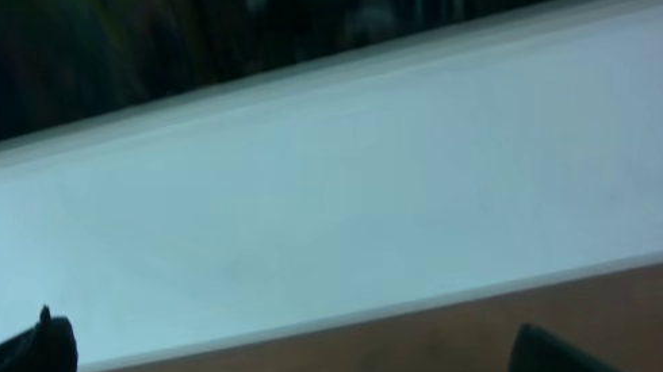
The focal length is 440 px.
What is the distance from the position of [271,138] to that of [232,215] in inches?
4.79

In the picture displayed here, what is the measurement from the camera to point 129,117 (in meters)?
0.546

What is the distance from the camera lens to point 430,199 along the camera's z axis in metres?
0.601

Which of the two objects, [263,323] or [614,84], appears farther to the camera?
[263,323]

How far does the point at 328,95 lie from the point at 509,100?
221mm

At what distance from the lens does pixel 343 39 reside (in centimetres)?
56.6

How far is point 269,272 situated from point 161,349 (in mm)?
231

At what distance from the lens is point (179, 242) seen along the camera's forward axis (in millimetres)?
596

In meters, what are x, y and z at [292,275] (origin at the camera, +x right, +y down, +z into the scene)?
(-0.057, 0.130, 0.633)

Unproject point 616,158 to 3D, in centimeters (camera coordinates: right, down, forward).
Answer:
(36.7, -3.5, 60.1)

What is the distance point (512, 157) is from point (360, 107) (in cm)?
21.0

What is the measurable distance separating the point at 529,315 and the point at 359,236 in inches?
10.26

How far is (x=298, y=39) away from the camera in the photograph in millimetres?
562

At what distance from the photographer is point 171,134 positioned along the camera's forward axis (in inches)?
21.07

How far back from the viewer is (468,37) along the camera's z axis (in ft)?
1.775

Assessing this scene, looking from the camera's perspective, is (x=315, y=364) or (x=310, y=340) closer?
(x=315, y=364)

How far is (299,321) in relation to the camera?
0.670m

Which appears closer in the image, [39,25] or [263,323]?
[39,25]

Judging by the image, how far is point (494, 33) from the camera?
0.538 meters

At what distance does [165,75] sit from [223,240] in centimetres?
23.5

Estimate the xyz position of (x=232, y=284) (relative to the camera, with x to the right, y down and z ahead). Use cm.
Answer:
(-14.7, 14.5, 63.1)
